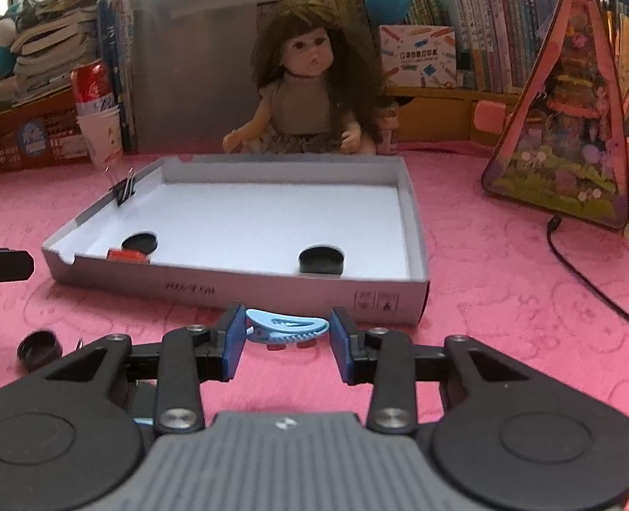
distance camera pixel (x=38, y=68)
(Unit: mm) around 476 millimetres
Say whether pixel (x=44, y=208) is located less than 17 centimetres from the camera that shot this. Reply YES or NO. NO
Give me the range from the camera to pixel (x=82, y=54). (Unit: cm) around 46.8 centimetres
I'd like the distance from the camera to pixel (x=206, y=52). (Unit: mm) around 508 millimetres
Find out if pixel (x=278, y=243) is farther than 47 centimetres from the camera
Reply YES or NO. NO
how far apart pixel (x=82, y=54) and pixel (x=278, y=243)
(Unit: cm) around 51.7 centimetres
